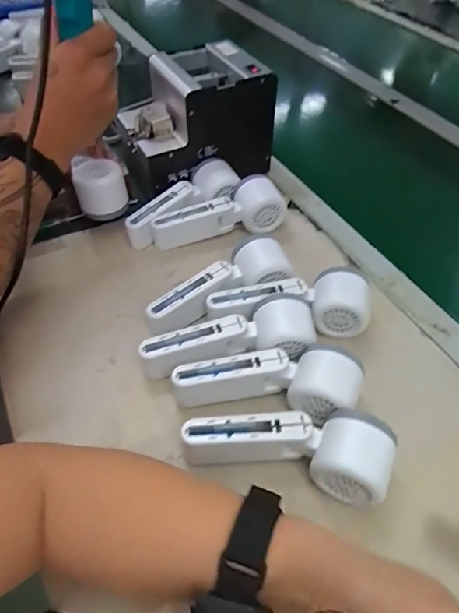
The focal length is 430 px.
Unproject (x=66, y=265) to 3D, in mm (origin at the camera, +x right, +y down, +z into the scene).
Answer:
(-192, -48, 510)

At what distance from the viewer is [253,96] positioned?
0.532 meters

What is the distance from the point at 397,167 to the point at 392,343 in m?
1.112

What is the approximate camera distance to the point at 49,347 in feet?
1.415

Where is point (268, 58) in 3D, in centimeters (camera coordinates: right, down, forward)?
(12.8, -81.3, 142.5)

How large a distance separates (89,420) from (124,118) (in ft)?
1.311

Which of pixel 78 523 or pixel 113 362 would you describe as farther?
pixel 113 362

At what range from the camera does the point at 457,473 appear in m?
0.366

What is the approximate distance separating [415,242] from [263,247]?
121.3cm

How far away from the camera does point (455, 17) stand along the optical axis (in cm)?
111.0

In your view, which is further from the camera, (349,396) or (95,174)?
(95,174)

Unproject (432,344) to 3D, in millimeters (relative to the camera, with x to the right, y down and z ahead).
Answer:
(211, 40, 452)

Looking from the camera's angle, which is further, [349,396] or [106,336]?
[106,336]

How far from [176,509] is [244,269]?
10.61 inches

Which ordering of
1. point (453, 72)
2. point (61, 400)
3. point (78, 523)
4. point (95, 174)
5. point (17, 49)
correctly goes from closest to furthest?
point (78, 523)
point (61, 400)
point (95, 174)
point (17, 49)
point (453, 72)

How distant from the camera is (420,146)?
4.275 ft

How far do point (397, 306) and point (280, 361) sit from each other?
176 mm

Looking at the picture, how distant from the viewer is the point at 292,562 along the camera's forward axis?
0.244 metres

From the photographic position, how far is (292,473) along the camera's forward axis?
1.189 ft

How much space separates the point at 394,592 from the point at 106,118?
18.50 inches

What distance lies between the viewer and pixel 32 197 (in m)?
0.401

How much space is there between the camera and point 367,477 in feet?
1.072

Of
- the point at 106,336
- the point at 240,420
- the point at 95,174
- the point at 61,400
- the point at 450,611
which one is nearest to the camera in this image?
the point at 450,611
